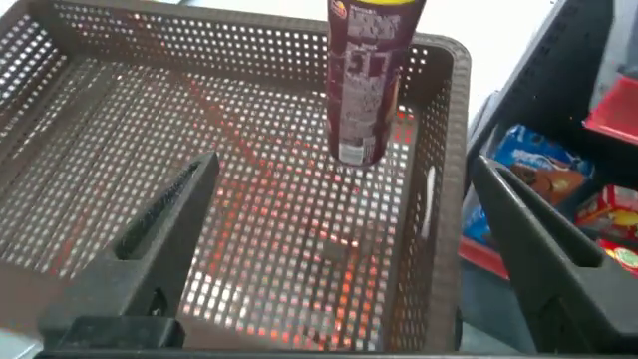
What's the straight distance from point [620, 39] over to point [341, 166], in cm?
26.0
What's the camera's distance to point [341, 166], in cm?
37.5
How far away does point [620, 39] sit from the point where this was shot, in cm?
25.3
